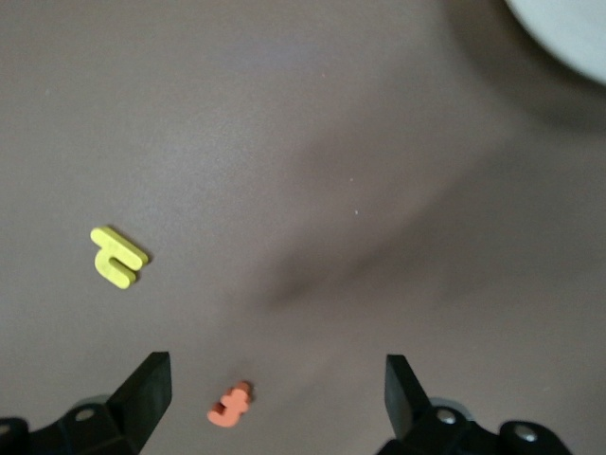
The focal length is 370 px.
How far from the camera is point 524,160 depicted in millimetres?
191

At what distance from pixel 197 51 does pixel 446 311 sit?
0.20 m

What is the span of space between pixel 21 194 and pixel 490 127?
0.26 m

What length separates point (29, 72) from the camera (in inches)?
7.76

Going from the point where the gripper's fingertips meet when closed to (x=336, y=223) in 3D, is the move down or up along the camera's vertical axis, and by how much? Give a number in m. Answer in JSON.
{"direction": "up", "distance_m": 0.063}

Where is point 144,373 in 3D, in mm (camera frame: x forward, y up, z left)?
(129, -51, 57)

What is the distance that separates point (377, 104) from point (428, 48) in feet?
0.12

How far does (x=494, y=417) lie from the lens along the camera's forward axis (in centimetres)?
22.5

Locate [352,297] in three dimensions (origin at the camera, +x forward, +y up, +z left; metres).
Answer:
(0.213, -0.040, -0.027)

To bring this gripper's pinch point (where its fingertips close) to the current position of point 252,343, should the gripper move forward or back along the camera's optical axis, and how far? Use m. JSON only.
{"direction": "forward", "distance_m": 0.059}

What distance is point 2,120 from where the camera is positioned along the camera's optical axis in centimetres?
20.3

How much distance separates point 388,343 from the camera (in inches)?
8.59

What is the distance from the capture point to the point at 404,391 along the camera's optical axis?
11.9 cm

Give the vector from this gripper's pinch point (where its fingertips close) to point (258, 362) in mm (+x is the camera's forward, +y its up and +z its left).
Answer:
(62, -23, 18)

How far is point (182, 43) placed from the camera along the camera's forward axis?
0.621 ft

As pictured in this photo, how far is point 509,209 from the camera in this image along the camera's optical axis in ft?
0.65

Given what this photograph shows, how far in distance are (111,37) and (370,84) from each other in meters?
0.14

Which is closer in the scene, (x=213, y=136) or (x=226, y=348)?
(x=213, y=136)

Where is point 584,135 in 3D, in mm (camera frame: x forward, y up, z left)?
(186, 48, -144)

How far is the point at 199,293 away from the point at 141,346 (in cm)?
5.3

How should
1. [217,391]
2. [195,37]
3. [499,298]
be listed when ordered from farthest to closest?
[217,391] → [499,298] → [195,37]

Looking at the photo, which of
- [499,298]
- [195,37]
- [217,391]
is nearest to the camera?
[195,37]

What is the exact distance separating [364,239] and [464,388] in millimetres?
113

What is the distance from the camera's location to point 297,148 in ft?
0.65

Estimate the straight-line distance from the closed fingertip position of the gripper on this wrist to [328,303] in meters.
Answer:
0.06

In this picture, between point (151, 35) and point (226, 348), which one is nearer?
point (151, 35)

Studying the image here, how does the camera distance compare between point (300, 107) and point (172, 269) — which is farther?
point (172, 269)
